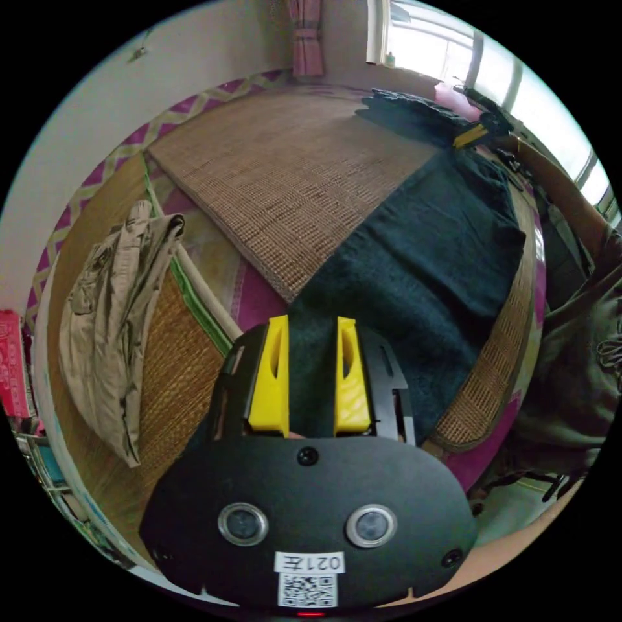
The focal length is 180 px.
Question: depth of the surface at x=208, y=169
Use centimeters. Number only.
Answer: 38.9

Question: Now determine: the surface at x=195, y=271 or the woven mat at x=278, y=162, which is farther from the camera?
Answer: woven mat at x=278, y=162

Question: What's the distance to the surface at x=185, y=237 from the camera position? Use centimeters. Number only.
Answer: 33.1

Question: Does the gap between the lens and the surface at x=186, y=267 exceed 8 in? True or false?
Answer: true

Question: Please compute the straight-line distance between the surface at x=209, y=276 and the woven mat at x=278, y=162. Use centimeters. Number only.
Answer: 35.6

